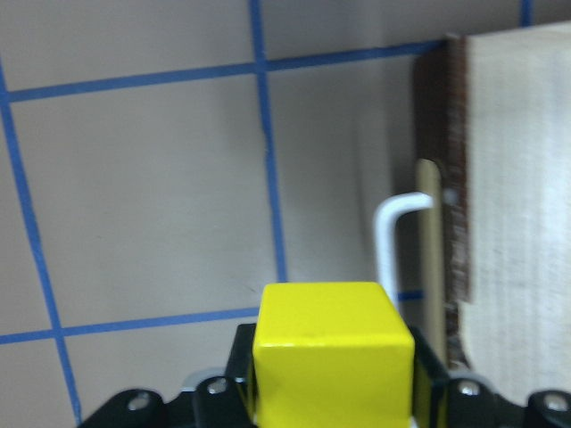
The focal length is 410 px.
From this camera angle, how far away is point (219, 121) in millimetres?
362

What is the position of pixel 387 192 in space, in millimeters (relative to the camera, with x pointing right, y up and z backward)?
(90, 21, -373)

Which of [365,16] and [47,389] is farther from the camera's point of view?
[47,389]

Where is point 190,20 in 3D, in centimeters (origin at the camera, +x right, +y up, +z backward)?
(-8.2, 16.3, -34.7)

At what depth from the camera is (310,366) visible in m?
0.13

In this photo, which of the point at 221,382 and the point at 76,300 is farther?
the point at 76,300

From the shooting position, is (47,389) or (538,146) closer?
(538,146)

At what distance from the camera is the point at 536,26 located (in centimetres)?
34.9

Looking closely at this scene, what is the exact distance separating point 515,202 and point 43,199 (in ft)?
1.31

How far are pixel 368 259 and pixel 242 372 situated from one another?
276 millimetres

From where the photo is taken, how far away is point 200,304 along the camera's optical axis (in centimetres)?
39.7

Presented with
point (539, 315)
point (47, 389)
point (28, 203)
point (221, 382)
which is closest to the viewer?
point (221, 382)

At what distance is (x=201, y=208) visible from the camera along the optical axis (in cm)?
37.8

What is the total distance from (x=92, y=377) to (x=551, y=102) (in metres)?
0.47

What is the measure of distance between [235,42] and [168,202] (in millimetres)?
152

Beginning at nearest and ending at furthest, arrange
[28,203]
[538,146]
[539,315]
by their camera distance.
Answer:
[538,146], [539,315], [28,203]

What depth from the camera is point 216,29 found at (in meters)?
0.35

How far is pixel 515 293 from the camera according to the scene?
33.2 cm

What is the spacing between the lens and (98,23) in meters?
0.35

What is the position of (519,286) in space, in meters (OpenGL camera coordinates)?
(0.186, -0.057, -0.331)

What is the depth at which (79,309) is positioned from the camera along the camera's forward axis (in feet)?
1.31

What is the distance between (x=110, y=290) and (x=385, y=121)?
0.30m

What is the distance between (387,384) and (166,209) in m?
0.29
